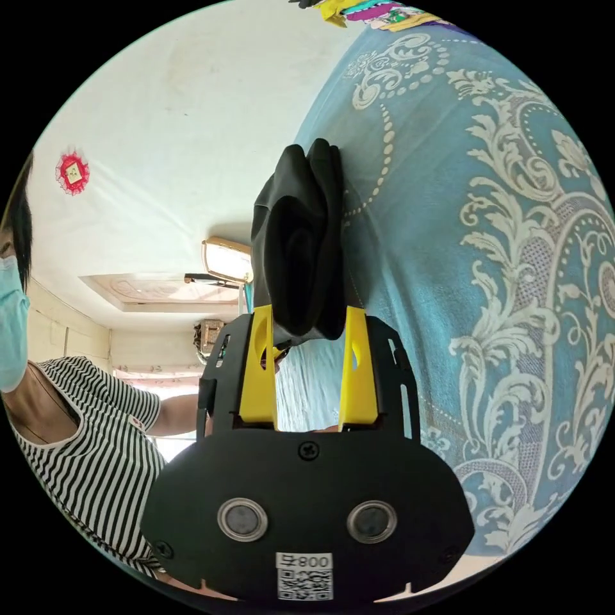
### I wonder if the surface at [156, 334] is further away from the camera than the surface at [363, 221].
Yes.

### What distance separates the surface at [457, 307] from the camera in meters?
Its depth is about 0.101 m.

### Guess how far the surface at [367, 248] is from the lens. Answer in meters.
0.190 m or so.

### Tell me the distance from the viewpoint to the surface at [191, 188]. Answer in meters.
Close to 0.532 m.

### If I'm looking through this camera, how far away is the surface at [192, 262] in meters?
Roughly 1.011 m from the viewpoint.

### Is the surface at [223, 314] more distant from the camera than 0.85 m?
Yes.

